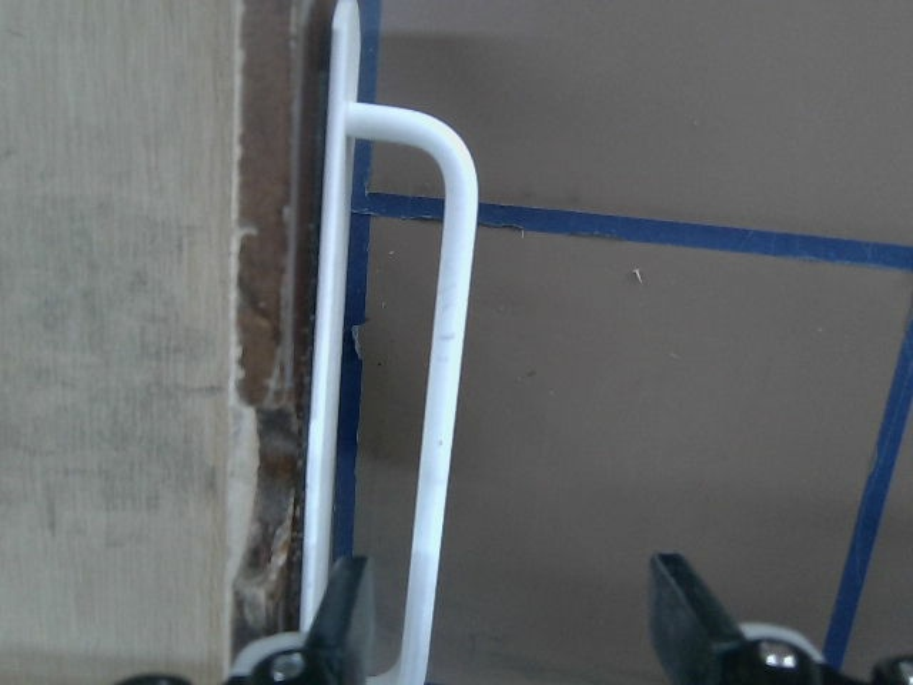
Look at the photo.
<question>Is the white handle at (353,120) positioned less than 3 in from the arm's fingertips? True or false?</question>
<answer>false</answer>
